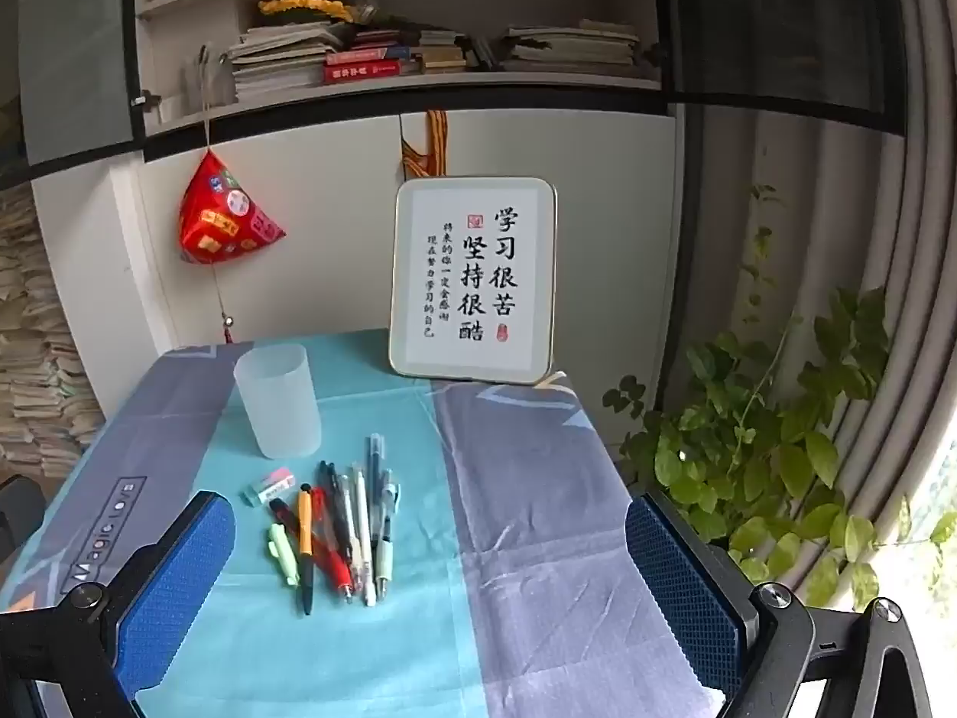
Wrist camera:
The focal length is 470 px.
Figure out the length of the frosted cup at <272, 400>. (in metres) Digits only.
0.112
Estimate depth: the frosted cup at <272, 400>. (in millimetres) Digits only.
408
